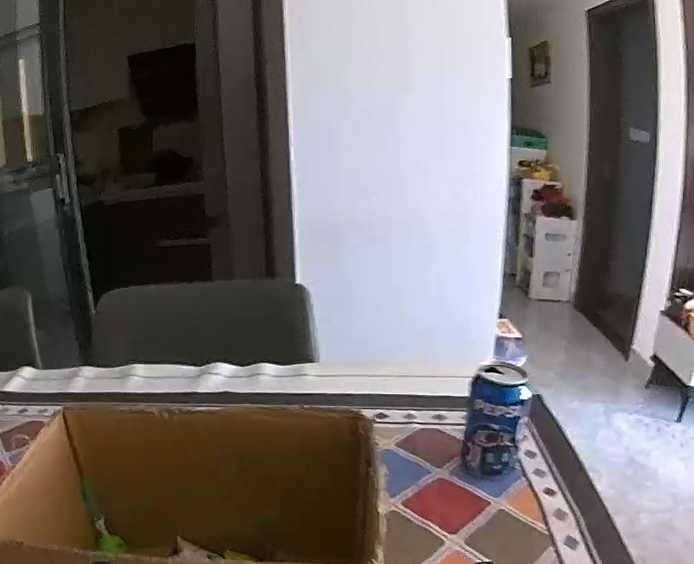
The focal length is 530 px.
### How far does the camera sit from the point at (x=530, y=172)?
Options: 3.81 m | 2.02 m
3.81 m

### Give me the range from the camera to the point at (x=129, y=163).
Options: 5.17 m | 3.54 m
3.54 m

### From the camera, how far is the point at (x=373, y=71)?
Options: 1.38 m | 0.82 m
1.38 m

